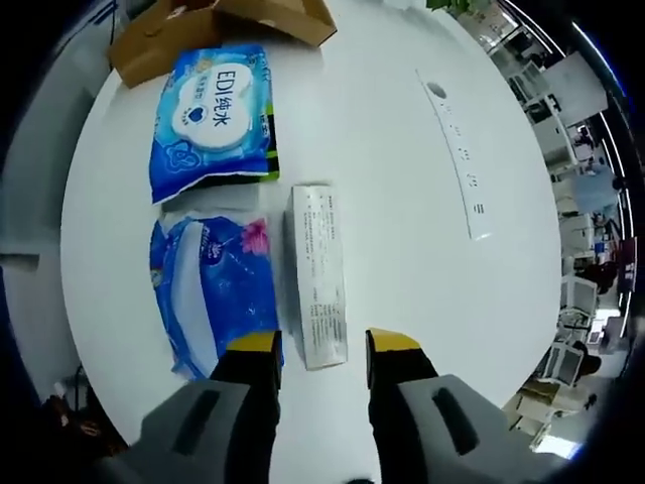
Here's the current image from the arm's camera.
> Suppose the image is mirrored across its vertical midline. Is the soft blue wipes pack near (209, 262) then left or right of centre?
right
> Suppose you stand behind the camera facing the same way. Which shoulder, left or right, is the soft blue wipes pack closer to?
left
